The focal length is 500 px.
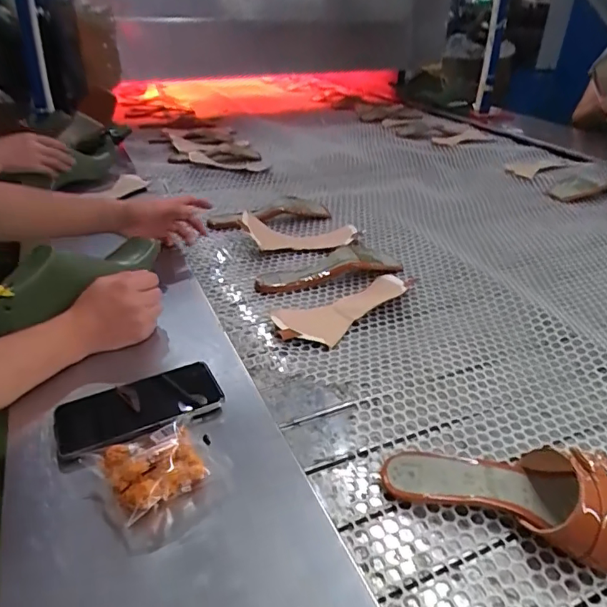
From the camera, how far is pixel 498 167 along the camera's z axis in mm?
1330

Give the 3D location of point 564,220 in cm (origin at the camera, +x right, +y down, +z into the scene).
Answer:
(56.5, -18.1, 107.4)

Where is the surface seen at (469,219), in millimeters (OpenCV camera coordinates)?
(355, -179, 1058)

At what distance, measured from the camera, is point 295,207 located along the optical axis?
3.330 ft

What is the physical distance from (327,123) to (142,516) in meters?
1.625

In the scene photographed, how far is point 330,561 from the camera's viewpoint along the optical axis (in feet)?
1.249

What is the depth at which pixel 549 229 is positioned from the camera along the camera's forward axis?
3.346ft

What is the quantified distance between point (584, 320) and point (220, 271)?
56.6cm

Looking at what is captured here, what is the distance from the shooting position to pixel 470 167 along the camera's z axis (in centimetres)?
135.1

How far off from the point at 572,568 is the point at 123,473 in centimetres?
37.9

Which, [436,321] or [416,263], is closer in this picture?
[436,321]

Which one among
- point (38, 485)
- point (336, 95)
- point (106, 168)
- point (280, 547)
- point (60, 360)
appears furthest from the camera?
point (336, 95)

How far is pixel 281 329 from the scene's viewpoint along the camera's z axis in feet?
2.216

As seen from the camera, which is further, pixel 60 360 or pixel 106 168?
pixel 106 168

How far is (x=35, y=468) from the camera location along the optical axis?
46.0 cm

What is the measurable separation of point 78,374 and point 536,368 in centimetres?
55.3

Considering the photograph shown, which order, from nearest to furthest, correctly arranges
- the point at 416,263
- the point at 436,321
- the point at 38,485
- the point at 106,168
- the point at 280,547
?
the point at 280,547 → the point at 38,485 → the point at 436,321 → the point at 416,263 → the point at 106,168

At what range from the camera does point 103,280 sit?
0.597m

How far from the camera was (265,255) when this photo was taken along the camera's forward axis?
890mm

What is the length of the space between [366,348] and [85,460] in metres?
0.365

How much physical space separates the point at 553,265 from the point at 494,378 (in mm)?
372

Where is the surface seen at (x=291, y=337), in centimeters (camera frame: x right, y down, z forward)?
(-1.6, 4.6, 66.6)

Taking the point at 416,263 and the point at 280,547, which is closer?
the point at 280,547
